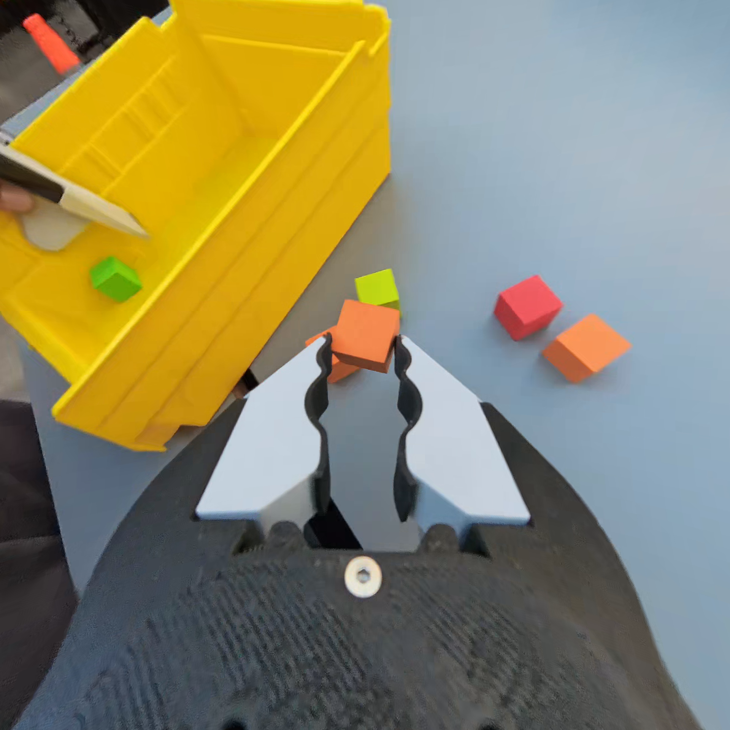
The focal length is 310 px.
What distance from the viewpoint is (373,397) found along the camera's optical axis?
0.207 meters

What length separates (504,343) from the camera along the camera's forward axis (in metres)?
0.200

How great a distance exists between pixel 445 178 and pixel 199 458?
0.276 metres

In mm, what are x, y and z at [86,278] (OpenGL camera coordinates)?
(-249, 78, -274)

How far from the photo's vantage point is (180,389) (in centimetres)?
18.2

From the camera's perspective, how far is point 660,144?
22.2 cm

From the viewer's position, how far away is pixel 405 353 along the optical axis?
0.119m

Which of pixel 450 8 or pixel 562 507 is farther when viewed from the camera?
pixel 450 8

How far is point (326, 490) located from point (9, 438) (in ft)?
1.074

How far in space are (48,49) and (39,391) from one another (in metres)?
1.345

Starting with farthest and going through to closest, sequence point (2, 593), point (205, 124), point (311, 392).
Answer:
point (205, 124)
point (2, 593)
point (311, 392)

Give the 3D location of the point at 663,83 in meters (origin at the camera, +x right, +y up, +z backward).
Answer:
(0.233, 0.220, -0.239)

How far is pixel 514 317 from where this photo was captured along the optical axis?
0.601 ft

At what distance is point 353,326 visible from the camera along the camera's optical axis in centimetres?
13.7

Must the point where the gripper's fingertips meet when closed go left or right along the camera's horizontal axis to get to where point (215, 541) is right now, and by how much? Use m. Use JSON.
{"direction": "left", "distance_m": 0.028}

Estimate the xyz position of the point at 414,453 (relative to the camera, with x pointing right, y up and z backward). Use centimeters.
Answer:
(1.2, -2.2, -7.6)

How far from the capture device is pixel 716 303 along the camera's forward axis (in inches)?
7.11

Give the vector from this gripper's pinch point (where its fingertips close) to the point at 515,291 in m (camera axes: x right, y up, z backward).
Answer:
(0.091, 0.030, -0.032)

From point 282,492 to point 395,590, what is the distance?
30 millimetres

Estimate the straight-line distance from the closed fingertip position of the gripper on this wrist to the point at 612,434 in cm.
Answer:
14.9

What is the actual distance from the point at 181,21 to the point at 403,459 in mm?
394

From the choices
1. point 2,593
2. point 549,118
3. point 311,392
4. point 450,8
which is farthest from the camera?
point 450,8

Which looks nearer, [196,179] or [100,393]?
[100,393]

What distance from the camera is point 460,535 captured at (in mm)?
65

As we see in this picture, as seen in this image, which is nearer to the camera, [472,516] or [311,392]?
[472,516]

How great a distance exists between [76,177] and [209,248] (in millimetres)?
210

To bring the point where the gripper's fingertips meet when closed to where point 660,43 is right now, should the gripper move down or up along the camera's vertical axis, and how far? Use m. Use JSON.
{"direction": "up", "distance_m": 0.251}
